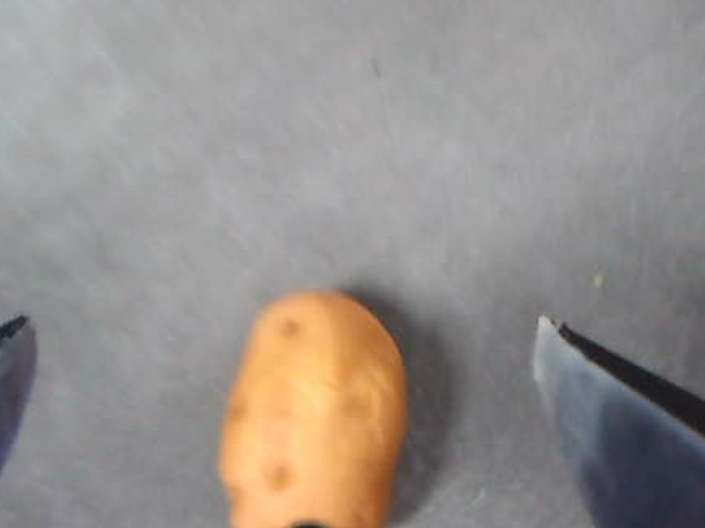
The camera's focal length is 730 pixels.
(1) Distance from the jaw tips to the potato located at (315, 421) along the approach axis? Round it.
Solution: 7 cm
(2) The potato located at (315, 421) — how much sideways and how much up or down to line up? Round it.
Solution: right 0 cm; down 7 cm
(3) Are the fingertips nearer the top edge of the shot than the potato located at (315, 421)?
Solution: yes
